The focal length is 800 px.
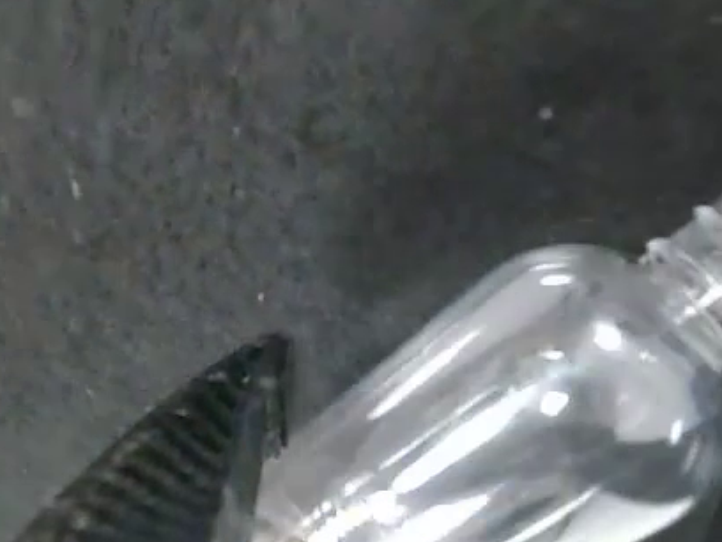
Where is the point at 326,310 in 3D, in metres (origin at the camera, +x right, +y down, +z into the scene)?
(-0.006, 0.007, 0.132)

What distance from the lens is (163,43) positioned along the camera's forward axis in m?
0.107

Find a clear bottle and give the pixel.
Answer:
[517,424]

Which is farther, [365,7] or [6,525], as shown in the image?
[6,525]

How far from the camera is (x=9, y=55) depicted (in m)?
0.110

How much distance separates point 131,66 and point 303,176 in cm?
2.8

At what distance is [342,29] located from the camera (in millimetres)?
104

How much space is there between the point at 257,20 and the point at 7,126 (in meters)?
0.041

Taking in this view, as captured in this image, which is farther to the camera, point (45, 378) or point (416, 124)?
point (45, 378)

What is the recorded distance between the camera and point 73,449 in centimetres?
15.7

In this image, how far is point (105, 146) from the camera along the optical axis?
4.60 inches

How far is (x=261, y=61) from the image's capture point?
10.7 cm

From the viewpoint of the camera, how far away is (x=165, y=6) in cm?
10.4

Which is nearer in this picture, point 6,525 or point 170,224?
point 170,224

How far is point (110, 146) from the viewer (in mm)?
117

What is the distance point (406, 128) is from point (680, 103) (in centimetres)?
3.7

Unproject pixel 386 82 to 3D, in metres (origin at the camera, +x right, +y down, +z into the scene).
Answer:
(0.003, -0.025, 0.108)
